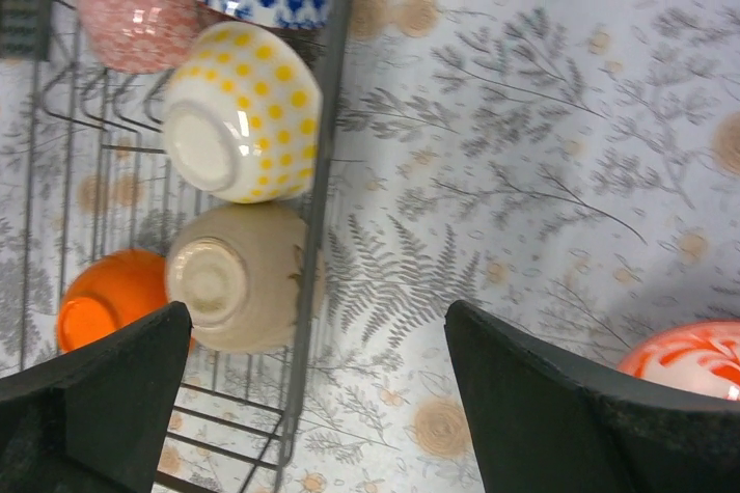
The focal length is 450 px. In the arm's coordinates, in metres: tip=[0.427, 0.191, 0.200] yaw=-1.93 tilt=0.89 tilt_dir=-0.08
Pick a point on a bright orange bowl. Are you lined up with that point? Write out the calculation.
Bright orange bowl: pixel (115, 295)
Spot straight below the gripper: (404, 270)
Gap right in the image ≈ -0.197 m
Gap up in the image ≈ -0.016 m
Image right, in the arm's axes = (cos(yaw), sin(yaw)) = (cos(-1.93), sin(-1.93)) = (-0.352, -0.936)
Image up, in the arm's axes = (-sin(yaw), cos(yaw)) = (0.936, -0.352)
Move = gap right * image right + gap up * image up = -0.197 * (-0.352, -0.936) + (-0.016) * (0.936, -0.352) = (0.054, 0.190) m
Goal = tip + move = (0.427, 0.191) + (0.054, 0.190) = (0.481, 0.381) m
Length of the move = sqrt(0.054^2 + 0.190^2) = 0.198 m
Lined up (within 0.02 m)? 0.198 >= 0.02, so no
